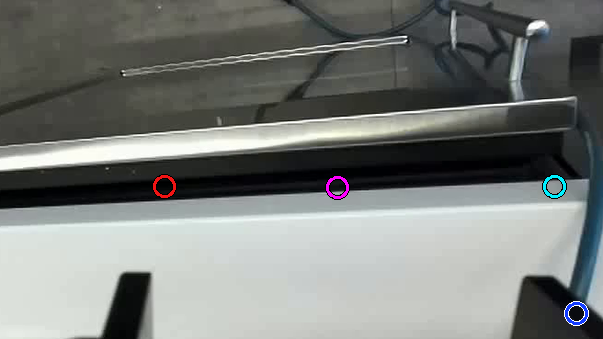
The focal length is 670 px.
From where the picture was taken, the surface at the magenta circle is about 0.43 meters away.
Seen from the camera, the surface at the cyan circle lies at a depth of 0.38 meters.
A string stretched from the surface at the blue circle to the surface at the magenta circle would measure 0.29 meters.
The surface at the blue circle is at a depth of 0.14 meters.
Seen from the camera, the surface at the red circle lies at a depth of 0.46 meters.
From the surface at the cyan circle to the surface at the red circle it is 0.24 meters.
